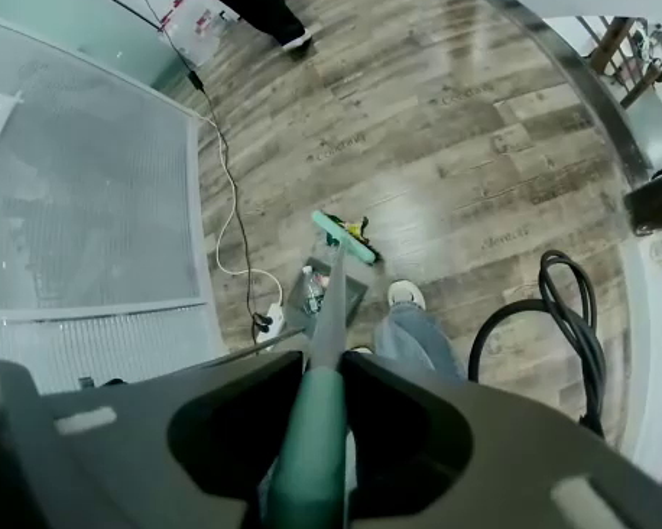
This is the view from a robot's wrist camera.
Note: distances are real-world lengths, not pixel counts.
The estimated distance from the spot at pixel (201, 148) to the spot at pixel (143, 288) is 0.917 m.
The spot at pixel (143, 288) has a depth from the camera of 0.751 m.
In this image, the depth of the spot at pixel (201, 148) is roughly 1.133 m.
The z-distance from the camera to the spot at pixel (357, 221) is 0.748 m.
